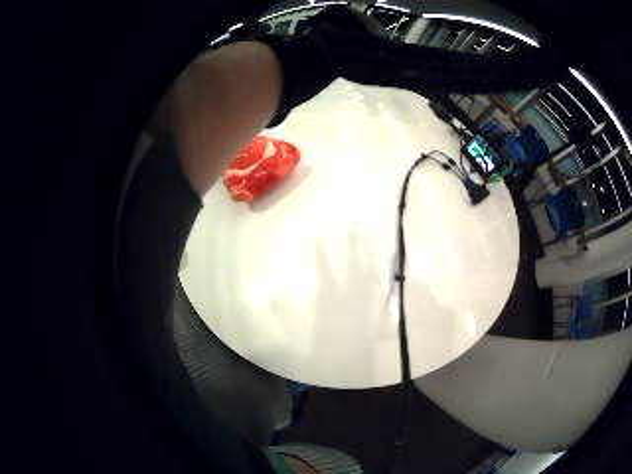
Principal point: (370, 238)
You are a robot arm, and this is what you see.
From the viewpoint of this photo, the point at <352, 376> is 0.174 meters away.
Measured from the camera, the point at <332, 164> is 0.269 meters away.
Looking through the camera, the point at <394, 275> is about 0.232 meters away.
